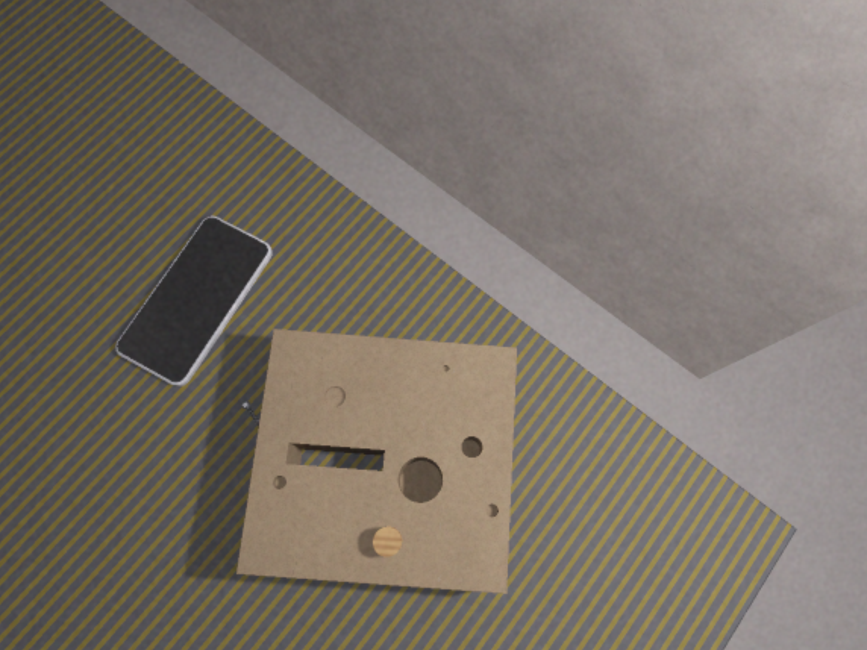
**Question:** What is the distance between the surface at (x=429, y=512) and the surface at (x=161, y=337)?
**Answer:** Approximately 27.6 cm

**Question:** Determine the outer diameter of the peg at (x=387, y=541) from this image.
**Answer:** Approximately 2.0 cm

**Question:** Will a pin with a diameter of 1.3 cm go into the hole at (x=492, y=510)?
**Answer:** Nope

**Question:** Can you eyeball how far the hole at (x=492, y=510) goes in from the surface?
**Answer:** Approximately 0.6 cm

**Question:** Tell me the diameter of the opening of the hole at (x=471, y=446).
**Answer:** Approximately 1.6 cm

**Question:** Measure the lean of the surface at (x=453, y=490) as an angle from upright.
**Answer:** Approximately 90 degrees

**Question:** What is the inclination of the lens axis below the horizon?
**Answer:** Approximately 74 degrees

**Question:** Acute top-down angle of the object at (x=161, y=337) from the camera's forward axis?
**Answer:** Approximately 26 degrees

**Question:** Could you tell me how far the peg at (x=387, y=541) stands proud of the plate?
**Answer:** Approximately 1.4 cm

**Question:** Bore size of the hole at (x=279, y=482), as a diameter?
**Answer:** Approximately 1.0 cm

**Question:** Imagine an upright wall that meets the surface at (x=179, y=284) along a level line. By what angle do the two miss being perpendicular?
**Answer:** Approximately 0 degrees

